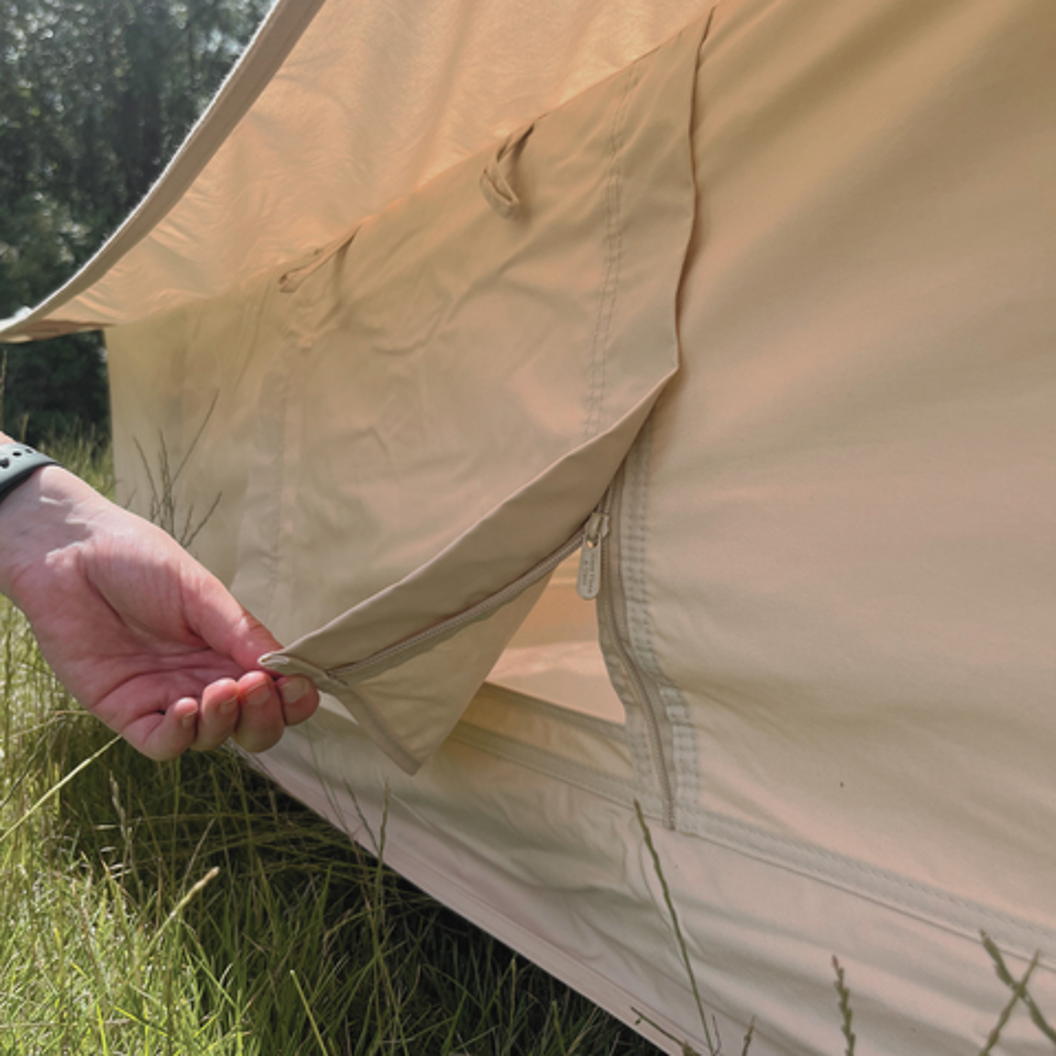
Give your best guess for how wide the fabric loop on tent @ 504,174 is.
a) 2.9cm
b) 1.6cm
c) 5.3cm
b) 1.6cm
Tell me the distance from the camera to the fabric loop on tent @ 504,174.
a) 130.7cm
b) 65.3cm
b) 65.3cm
